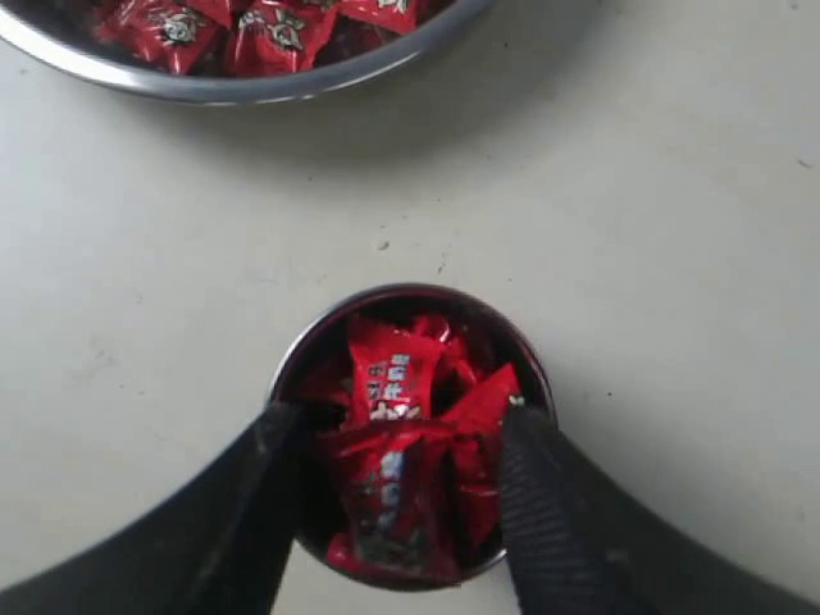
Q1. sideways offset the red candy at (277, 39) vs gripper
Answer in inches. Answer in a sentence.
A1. The side offset from the fingertips to the red candy at (277, 39) works out to 1.6 inches to the left.

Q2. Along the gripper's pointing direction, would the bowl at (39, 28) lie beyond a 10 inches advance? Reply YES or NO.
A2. NO

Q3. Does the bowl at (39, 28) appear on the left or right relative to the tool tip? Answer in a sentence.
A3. With respect to the fingers, the bowl at (39, 28) is located on the left.

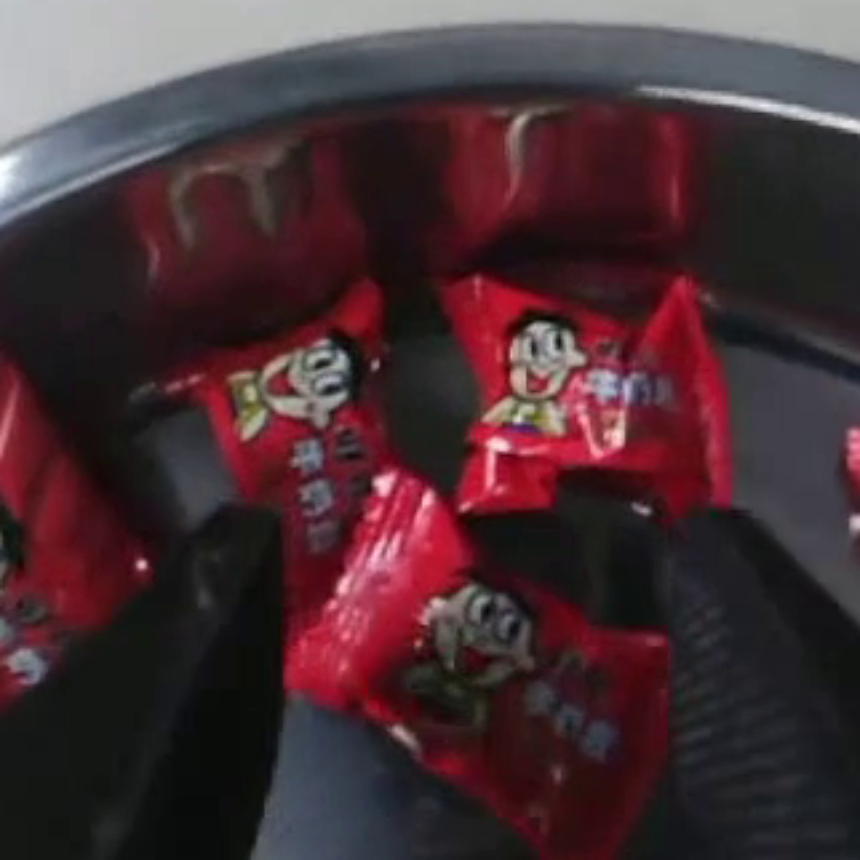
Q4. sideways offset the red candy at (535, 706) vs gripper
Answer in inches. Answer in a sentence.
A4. The side offset from the fingertips to the red candy at (535, 706) works out to 0.2 inches to the right.

